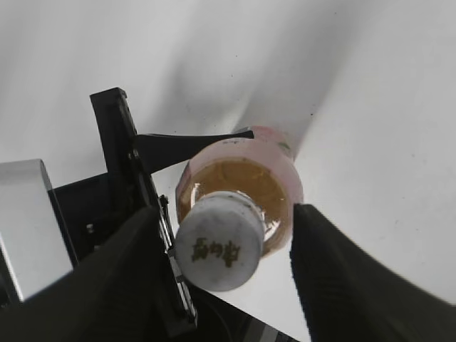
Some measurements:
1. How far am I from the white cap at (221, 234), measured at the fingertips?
0.6 centimetres
